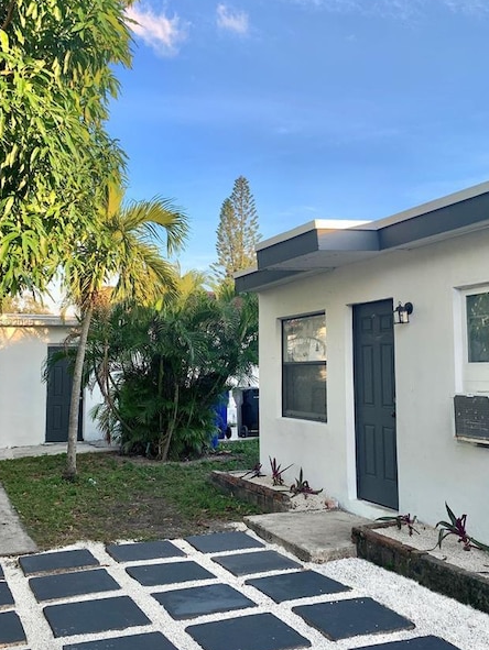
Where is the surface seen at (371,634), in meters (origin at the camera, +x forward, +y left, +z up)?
(3.57, -0.75, -1.83)

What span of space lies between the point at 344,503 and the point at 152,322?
5.02 metres

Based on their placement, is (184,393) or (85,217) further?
(184,393)

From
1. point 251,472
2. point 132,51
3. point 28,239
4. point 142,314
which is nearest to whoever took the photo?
point 28,239

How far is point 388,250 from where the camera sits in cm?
558

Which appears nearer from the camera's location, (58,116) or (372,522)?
(58,116)

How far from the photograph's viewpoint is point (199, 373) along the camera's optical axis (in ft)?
35.3

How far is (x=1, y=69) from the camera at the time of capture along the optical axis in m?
3.41

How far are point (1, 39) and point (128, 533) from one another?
4.45m

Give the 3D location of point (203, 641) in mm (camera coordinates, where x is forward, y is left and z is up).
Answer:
(3463, 237, -1821)

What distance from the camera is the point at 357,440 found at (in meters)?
6.51

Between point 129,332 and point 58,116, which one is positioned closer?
point 58,116

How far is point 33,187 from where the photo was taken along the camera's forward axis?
3305 mm

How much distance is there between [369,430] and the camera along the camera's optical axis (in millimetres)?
6333

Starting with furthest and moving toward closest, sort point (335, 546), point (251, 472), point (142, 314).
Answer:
1. point (142, 314)
2. point (251, 472)
3. point (335, 546)

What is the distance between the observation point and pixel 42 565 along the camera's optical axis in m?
4.77

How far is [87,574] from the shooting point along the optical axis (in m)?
4.62

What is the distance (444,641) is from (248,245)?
35586mm

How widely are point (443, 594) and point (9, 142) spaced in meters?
3.94

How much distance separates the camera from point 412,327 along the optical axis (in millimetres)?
5564

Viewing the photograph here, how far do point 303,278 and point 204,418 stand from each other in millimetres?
4441

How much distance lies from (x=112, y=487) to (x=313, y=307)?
370 centimetres

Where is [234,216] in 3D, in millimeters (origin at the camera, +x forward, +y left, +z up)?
(39159, 681, 7098)
